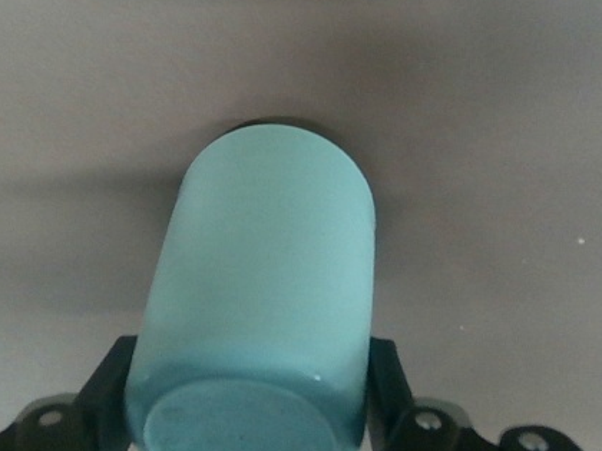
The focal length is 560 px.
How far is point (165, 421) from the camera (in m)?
0.127
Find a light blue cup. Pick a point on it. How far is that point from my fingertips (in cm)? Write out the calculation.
Where the fingertips would meet: at (259, 365), depth ~ 16.4 cm
Light blue cup: at (245, 391), depth ~ 12.2 cm
Forward = object depth - fingertip depth = 12.2 - 16.4 = -4.2 cm
Right of the fingertips ~ 0.0 cm
Down from the fingertips ~ -1.0 cm
Total distance = sqrt(forward**2 + right**2 + down**2) = sqrt((-4.2)**2 + 0.0**2 + (-1.0)**2) = 4.3 cm
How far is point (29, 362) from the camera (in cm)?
24.7
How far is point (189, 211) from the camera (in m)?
0.167
